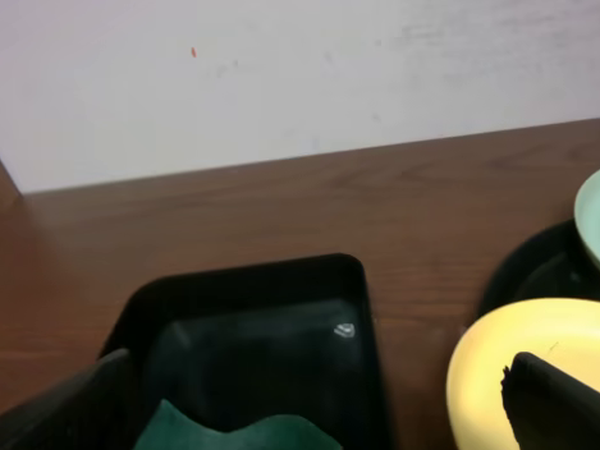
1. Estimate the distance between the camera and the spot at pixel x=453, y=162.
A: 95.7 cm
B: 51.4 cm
B
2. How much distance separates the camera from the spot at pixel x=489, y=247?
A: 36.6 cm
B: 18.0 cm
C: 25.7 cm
A
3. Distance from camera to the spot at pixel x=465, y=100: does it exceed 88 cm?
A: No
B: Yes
A
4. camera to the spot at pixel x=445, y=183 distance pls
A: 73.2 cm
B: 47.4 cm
B
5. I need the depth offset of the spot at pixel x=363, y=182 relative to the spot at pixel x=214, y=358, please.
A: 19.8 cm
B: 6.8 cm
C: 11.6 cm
A
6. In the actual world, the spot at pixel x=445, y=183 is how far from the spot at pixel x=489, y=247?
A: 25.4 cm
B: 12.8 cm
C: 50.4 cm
B
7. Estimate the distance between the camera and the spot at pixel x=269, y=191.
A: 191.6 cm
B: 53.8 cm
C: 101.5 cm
B
